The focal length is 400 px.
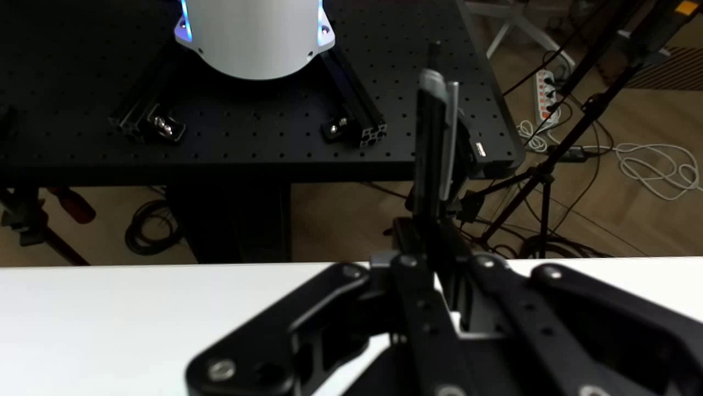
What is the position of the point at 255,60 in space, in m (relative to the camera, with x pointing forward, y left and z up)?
(0.441, 0.107, 0.152)

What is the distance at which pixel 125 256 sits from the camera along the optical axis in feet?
3.992

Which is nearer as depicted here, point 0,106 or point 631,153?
point 0,106

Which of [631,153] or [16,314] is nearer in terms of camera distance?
[16,314]

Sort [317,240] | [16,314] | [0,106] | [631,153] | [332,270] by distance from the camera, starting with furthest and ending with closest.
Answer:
1. [631,153]
2. [317,240]
3. [0,106]
4. [16,314]
5. [332,270]

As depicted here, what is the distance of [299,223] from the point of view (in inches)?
52.60

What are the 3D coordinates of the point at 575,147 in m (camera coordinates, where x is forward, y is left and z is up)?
(1.623, -0.894, 0.213)

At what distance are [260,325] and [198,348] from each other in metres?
0.317

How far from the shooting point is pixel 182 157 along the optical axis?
1.406 ft

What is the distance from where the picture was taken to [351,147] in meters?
0.465

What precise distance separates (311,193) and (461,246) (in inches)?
49.89

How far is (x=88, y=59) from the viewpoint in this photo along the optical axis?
0.486 meters

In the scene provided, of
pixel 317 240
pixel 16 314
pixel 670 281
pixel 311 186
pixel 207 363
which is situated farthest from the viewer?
pixel 311 186

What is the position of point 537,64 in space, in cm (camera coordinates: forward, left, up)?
(192.2, -87.5, 64.5)

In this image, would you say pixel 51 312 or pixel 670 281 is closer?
pixel 51 312

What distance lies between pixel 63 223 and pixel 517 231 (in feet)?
4.868

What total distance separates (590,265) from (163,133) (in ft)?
1.648

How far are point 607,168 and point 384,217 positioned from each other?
0.959 meters

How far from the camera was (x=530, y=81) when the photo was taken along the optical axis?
6.091 feet

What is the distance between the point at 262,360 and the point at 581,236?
158.3cm

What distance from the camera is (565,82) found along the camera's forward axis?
5.916ft

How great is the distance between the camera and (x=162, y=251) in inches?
48.46

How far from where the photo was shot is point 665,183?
1.611 meters
